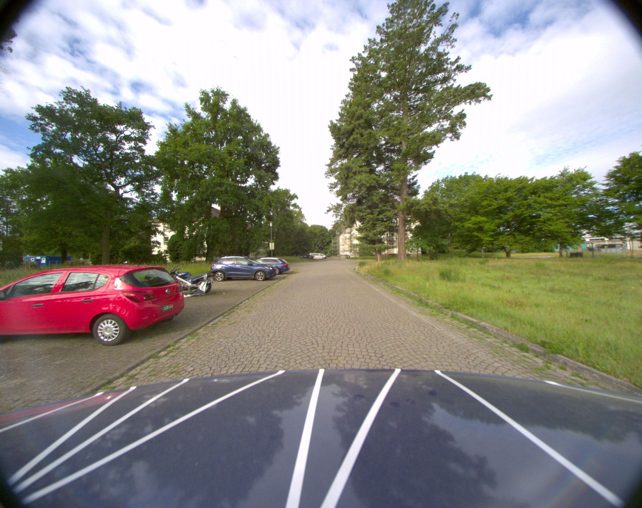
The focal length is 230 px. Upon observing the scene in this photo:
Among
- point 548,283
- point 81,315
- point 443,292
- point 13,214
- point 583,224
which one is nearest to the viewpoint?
point 81,315

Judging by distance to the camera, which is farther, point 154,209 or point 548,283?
point 154,209

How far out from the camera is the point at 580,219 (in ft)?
78.9

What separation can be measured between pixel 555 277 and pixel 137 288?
16.8 metres

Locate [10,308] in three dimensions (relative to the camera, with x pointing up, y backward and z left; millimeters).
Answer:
(-951, -4118, 5696)

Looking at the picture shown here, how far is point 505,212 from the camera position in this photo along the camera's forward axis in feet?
95.9

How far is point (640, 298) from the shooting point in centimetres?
661

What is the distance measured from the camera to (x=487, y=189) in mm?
30680

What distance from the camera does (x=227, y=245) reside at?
2037 inches

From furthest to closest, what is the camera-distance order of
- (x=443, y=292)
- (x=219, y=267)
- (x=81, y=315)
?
(x=219, y=267)
(x=443, y=292)
(x=81, y=315)

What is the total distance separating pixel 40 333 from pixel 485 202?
39.7m

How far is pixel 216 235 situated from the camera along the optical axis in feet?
114

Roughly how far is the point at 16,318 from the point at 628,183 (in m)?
36.8

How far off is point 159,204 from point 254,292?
19.0m

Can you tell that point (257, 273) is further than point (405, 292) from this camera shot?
Yes

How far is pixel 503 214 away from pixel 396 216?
14938 mm

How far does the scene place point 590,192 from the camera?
2349cm

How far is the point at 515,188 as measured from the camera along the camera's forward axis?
2757cm

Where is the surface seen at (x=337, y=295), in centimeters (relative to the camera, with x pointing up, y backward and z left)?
(-157, -926, -64)

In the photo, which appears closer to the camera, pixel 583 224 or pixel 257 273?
pixel 257 273

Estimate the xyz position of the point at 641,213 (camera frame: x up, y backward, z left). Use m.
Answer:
(3.19, -16.92, -23.98)

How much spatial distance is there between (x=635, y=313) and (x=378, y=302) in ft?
19.5

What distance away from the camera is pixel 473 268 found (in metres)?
15.8
